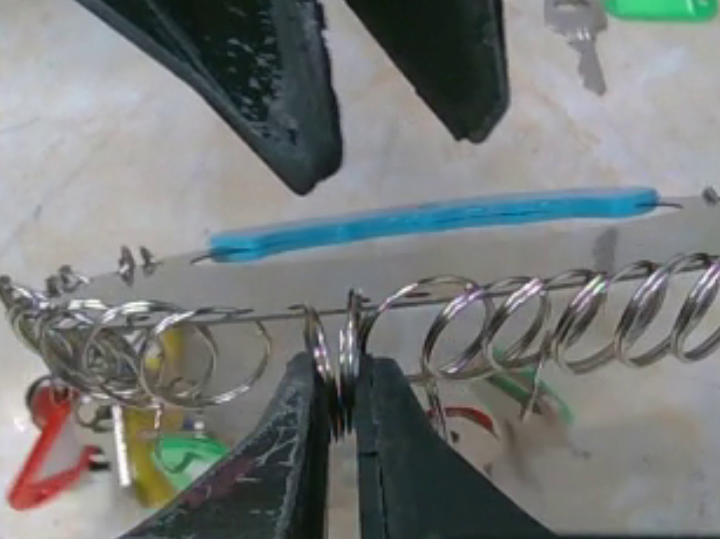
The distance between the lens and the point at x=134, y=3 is 16 cm.
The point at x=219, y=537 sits 8 cm from the camera.
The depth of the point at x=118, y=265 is 30 cm.
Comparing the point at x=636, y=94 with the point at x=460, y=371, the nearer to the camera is the point at x=460, y=371.
